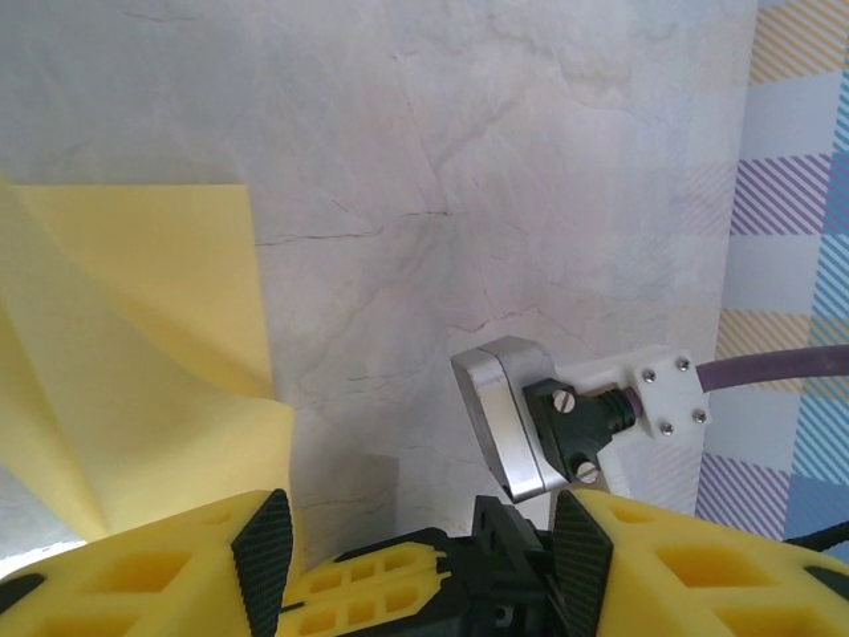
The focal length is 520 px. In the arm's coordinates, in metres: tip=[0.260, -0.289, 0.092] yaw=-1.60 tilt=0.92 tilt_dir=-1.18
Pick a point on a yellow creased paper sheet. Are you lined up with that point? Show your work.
Yellow creased paper sheet: at (139, 418)
Going straight down, the gripper lands at: (208, 431)
Gap right in the picture: about -0.017 m
Gap up in the picture: about 0.008 m
Picture right, in the arm's axes = (cos(yaw), sin(yaw)) = (cos(-1.60), sin(-1.60)) = (-0.029, -1.000)
Picture up, in the arm's axes = (-sin(yaw), cos(yaw)) = (1.000, -0.029)
Move = gap right * picture right + gap up * picture up = -0.017 * (-0.029, -1.000) + 0.008 * (1.000, -0.029) = (0.008, 0.017) m
Goal = tip + move = (0.260, -0.289) + (0.008, 0.017) = (0.268, -0.272) m
Length of the move = sqrt(0.008^2 + 0.017^2) = 0.019 m
Lined up (within 0.02 m)? 0.019 < 0.02, so yes
